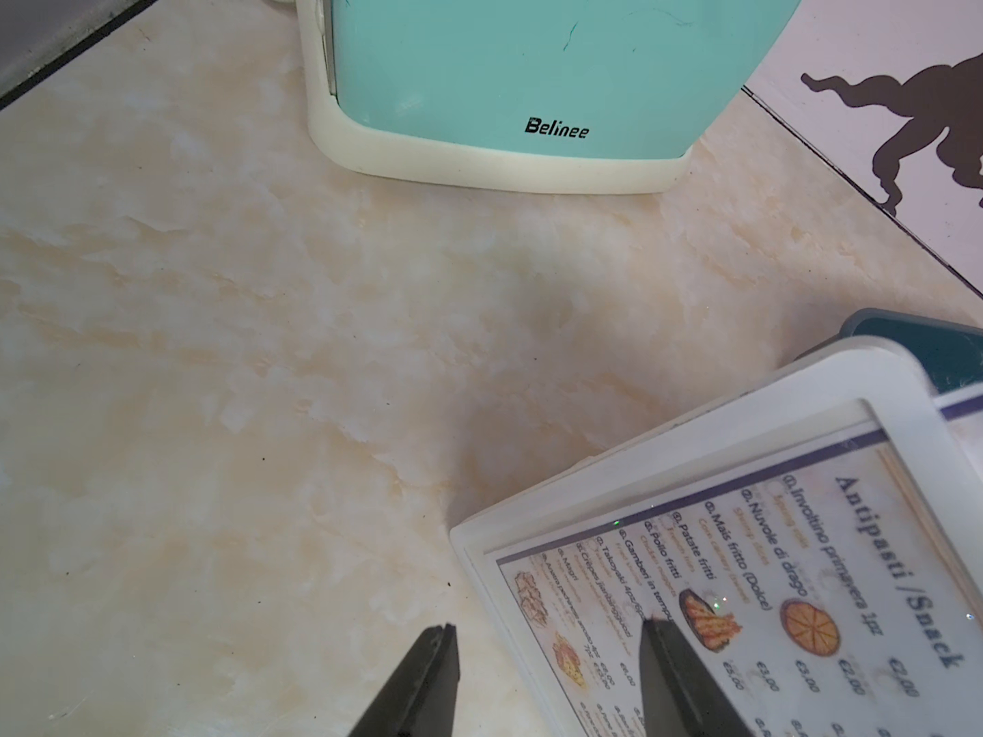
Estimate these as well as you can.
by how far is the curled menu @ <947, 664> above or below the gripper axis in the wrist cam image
1.3 centimeters down

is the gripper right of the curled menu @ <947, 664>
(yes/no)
No

